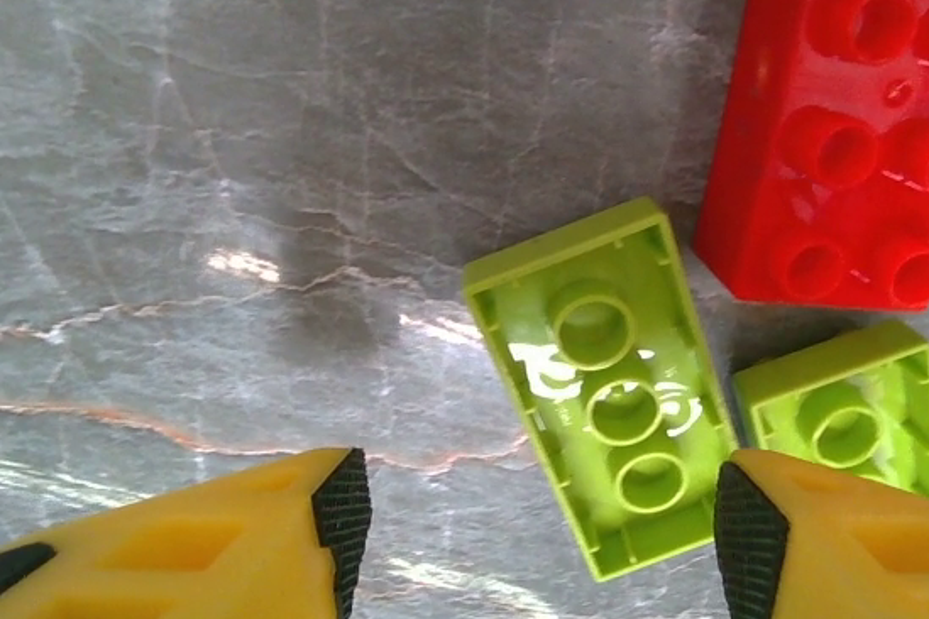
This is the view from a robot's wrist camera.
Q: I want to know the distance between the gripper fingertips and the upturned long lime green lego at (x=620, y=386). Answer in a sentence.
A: Distance from the claw tips to the upturned long lime green lego at (x=620, y=386) is estimated at 24mm.
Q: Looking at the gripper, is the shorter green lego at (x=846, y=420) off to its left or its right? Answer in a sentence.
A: Compared with the jaws, the shorter green lego at (x=846, y=420) is off to the right.
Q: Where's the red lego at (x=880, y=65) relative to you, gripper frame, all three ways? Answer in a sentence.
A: Expressed in the hand's own frame, the displacement to the red lego at (x=880, y=65) is 44mm right, 54mm up and 18mm forward.
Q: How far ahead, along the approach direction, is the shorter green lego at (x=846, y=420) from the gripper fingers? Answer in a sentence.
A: Looking down the gripper's axis, the fingertips are behind the shorter green lego at (x=846, y=420) by 25mm.
